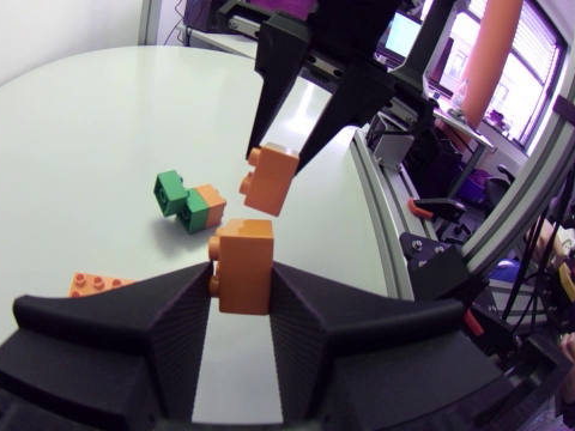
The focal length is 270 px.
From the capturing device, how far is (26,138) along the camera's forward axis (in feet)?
0.85

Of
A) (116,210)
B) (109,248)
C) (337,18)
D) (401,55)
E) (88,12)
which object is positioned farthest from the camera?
(401,55)

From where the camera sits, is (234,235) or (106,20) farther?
(106,20)

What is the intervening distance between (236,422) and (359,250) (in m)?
0.23

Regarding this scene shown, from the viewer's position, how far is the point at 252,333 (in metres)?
0.21

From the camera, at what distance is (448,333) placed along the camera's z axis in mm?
51

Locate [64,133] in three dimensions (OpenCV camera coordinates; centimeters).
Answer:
(-33.2, -12.1, 29.4)

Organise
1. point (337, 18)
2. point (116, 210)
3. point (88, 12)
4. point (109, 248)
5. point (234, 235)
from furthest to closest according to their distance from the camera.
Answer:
point (88, 12), point (116, 210), point (109, 248), point (337, 18), point (234, 235)

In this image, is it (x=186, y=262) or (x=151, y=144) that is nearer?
(x=186, y=262)

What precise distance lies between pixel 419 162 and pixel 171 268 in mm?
1814

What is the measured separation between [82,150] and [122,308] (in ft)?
1.16

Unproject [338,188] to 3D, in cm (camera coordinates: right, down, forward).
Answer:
(7.7, -3.9, 40.2)

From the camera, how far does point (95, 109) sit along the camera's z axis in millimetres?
362

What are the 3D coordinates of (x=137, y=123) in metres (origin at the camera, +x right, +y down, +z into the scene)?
(-0.235, -0.145, 0.366)

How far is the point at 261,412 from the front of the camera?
16.5 centimetres

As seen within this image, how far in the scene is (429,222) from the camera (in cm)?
34.6

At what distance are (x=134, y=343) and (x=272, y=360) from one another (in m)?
0.18

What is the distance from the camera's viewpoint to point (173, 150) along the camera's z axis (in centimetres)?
34.4

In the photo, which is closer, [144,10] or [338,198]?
[338,198]

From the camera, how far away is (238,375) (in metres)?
0.18

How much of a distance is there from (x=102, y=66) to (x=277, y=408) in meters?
0.79

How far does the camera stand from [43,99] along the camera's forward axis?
338mm

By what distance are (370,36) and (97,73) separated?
653mm
